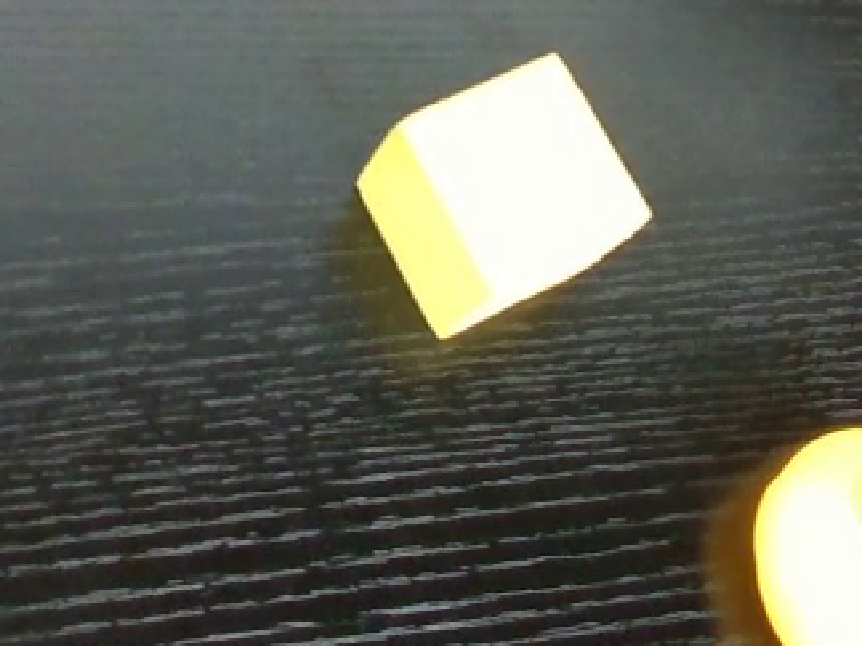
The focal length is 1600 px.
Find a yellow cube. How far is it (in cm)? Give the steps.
Position in the image: (498, 190)
Endpoints: (391, 248), (605, 135)
Size in the image = sqrt((605 - 391)^2 + (248 - 135)^2) = 242 px
Physical size: about 4.8 cm
Distance = focal length * physical size / size in the image = 1600 * 4.8 / 242 = 31.7 cm
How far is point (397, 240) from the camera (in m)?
0.316
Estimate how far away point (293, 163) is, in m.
0.326
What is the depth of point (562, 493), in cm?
31.3
